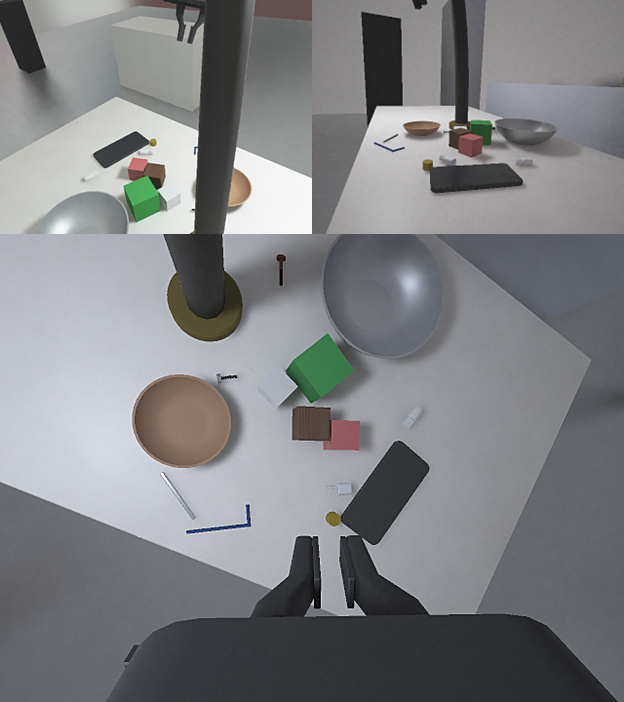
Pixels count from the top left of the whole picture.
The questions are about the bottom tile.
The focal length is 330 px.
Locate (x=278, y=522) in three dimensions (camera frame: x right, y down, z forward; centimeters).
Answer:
(-4.8, 7.8, 46.4)

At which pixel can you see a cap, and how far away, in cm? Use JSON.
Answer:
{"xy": [332, 519], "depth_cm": 46.8}

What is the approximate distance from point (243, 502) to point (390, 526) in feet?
0.730

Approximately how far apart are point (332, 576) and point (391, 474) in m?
0.176

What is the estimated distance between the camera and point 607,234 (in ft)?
1.753

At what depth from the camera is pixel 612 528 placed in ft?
5.001

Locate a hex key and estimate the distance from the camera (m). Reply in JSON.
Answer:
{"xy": [227, 527], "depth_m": 0.443}

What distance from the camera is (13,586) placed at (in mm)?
966

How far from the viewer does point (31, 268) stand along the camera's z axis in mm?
376

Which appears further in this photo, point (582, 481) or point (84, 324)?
point (582, 481)

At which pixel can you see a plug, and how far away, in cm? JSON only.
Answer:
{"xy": [340, 488], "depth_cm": 46.8}

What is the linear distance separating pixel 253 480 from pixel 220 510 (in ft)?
0.195

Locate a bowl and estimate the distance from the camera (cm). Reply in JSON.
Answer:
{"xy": [181, 421], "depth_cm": 42.1}

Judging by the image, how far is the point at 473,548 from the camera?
546mm

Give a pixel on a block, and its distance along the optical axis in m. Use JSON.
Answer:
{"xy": [310, 423], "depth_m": 0.422}

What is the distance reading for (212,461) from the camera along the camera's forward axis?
0.437 metres

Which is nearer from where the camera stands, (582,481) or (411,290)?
(411,290)

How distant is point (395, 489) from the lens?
49.6 cm

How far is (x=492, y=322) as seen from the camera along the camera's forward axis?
0.527 meters

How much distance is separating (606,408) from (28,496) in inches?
88.64

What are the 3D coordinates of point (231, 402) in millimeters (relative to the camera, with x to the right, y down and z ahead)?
(-108, -88, 438)

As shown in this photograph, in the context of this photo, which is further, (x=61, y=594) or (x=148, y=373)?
(x=61, y=594)
